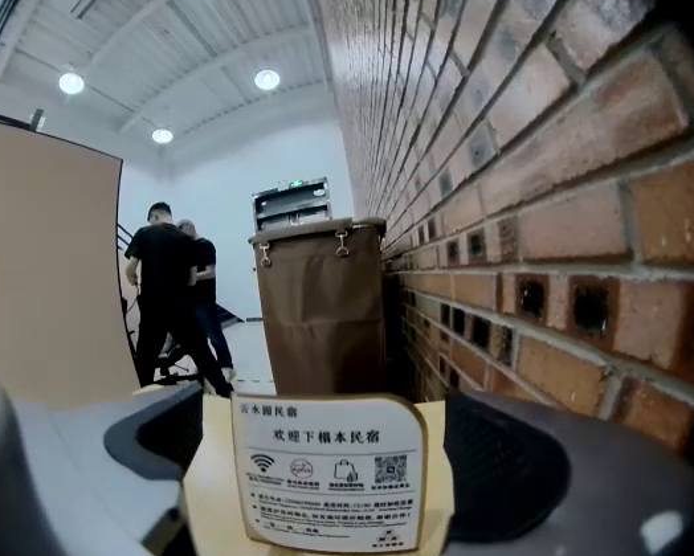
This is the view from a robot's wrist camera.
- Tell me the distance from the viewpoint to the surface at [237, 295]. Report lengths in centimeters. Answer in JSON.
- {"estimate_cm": 445.8}
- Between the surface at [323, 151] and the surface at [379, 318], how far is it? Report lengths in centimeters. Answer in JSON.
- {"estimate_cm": 482.9}
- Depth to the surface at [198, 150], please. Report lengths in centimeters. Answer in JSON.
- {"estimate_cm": 419.2}
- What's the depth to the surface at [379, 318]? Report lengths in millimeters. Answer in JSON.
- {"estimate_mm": 533}
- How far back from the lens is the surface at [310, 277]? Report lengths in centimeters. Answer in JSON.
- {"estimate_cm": 53.5}
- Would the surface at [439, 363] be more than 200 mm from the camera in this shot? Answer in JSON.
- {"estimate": true}
